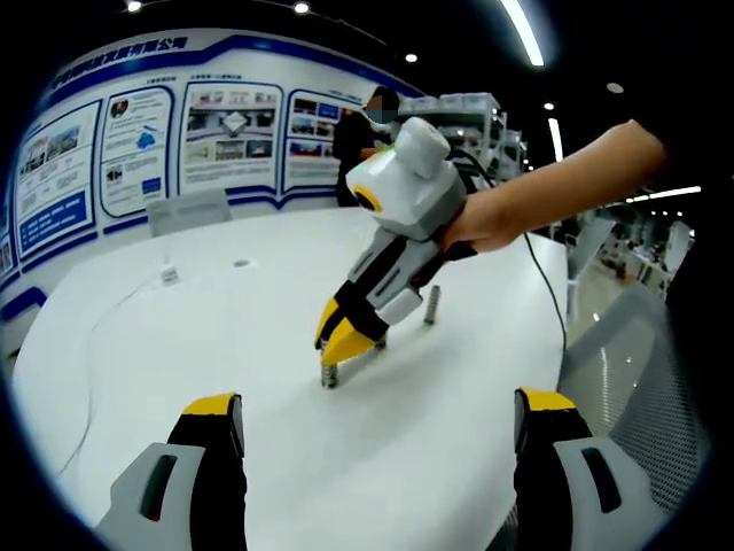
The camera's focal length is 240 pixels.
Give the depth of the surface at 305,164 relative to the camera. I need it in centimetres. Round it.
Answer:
~219 cm
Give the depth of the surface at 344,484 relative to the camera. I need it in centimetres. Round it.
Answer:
~13 cm
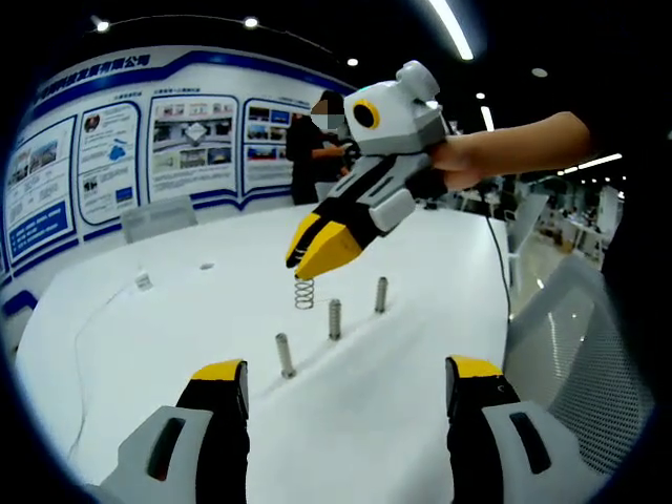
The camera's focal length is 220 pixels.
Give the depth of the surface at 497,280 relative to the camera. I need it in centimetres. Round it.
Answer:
~44 cm
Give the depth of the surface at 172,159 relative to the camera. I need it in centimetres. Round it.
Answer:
~143 cm
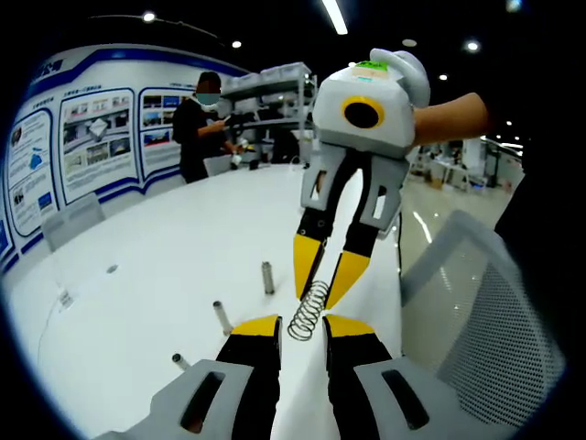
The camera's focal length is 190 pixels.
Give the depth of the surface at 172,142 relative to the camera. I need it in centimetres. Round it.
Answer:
~186 cm
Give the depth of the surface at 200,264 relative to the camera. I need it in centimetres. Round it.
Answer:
~36 cm
